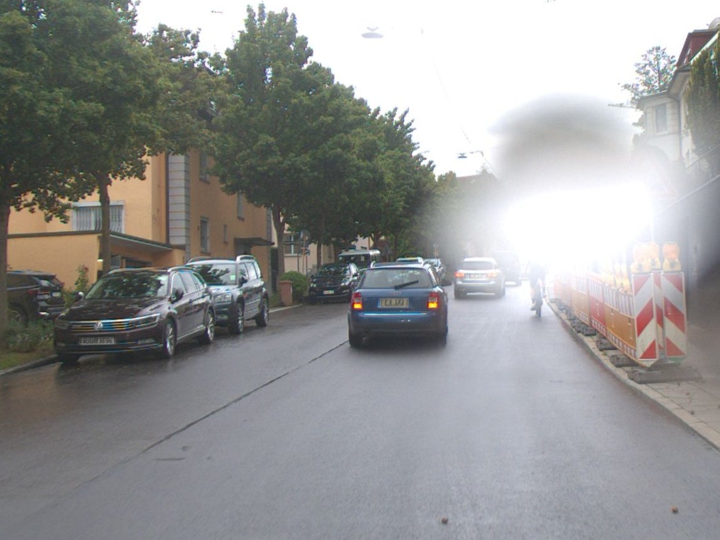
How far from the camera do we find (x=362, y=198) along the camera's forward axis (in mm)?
48035

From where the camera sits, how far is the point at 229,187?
126ft

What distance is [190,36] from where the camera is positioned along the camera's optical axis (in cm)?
2481

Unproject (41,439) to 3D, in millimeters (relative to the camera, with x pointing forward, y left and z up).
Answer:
(9371, 2783, -1413)

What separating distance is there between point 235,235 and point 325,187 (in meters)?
4.98

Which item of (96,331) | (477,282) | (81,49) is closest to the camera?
(96,331)

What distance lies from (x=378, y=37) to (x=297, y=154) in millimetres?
14341

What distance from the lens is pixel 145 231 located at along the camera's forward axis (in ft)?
128

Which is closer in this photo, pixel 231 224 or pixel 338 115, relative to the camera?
pixel 338 115

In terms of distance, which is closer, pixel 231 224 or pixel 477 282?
pixel 477 282

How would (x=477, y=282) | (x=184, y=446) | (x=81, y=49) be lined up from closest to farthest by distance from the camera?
(x=184, y=446) < (x=81, y=49) < (x=477, y=282)

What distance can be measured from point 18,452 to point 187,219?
31.4m

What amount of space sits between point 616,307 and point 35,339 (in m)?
10.2

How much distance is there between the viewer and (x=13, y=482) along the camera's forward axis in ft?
24.6

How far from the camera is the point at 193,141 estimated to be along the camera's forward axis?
77.0 ft

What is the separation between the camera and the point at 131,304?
56.2 ft

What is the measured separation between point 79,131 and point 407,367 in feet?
29.4

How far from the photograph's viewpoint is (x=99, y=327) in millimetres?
16930

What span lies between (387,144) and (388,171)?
19.2ft

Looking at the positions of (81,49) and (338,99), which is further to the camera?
(338,99)

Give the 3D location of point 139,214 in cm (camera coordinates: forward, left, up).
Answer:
(3893, 809, 198)

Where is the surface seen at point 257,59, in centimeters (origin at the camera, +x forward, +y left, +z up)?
(3839, 376, 741)

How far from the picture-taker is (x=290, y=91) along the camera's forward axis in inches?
1511
